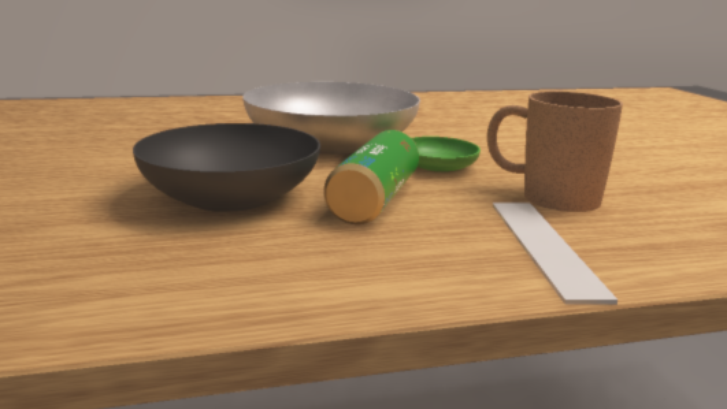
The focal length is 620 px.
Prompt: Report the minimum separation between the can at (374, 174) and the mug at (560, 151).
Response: 6.8 centimetres

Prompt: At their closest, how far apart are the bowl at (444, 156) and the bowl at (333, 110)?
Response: 1.6 centimetres

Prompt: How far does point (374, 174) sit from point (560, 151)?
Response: 17.2 centimetres

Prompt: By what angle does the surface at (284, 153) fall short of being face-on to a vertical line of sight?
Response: 51°

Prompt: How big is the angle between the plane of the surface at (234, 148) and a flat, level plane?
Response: 51°

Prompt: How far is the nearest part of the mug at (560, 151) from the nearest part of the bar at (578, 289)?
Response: 1.0 centimetres

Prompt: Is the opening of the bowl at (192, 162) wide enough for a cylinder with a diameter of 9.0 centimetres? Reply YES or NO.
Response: YES

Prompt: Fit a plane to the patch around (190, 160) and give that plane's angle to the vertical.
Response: 47°

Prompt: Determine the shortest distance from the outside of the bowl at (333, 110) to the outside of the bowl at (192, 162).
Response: 3.8 centimetres

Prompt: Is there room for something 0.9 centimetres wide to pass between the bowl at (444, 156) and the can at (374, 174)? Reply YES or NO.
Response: YES

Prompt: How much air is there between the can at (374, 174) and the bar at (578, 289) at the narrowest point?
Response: 8.1 centimetres

